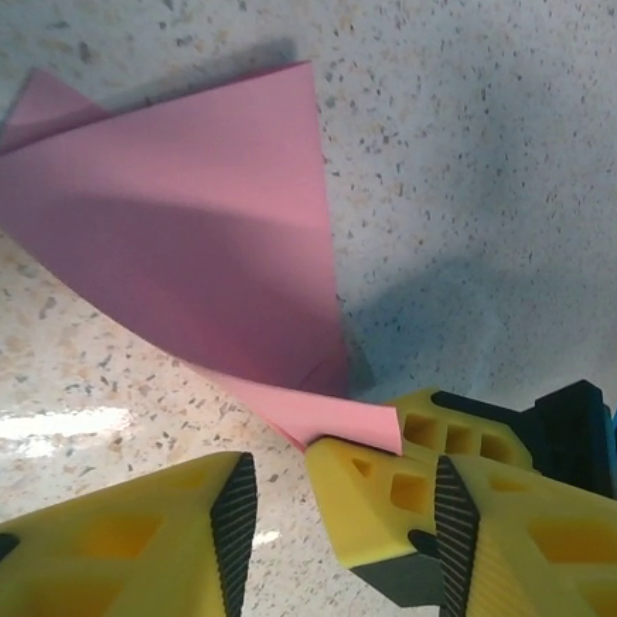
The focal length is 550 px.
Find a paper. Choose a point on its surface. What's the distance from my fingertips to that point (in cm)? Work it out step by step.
Where the fingertips would meet: pixel (345, 479), depth ≈ 9.3 cm
Paper: pixel (179, 212), depth ≈ 13.1 cm
Forward = object depth - fingertip depth = 13.1 - 9.3 = 3.8 cm
Right of the fingertips ≈ -3.9 cm
Down from the fingertips ≈ -4.9 cm
Total distance = sqrt(forward^2 + right^2 + down^2) = sqrt(3.8^2 + (-3.9)^2 + (-4.9)^2) = 7.3 cm
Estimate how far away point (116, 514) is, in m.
0.070
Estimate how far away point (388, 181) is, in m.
0.186
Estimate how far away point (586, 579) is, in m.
0.057
